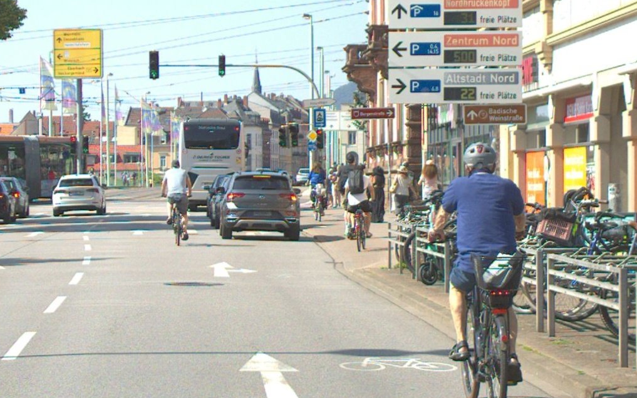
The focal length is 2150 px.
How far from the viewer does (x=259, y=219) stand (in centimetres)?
4898

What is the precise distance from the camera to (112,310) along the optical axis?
938 inches

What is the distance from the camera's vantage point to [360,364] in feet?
58.0

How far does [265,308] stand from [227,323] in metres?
2.16

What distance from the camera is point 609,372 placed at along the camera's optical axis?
15962 millimetres

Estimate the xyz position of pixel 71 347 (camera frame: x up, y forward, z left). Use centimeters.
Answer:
(-135, 1954, 226)

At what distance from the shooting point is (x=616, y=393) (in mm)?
14818

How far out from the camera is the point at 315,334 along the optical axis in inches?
820

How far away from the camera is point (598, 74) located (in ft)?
133

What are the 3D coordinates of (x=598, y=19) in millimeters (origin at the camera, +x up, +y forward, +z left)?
(3389, 40974, -5293)

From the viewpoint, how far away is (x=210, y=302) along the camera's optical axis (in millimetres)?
25048

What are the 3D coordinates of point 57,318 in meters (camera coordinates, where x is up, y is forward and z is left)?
(-1.28, 22.98, 2.81)

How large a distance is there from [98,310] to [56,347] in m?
4.59

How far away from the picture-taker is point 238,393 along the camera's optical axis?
604 inches
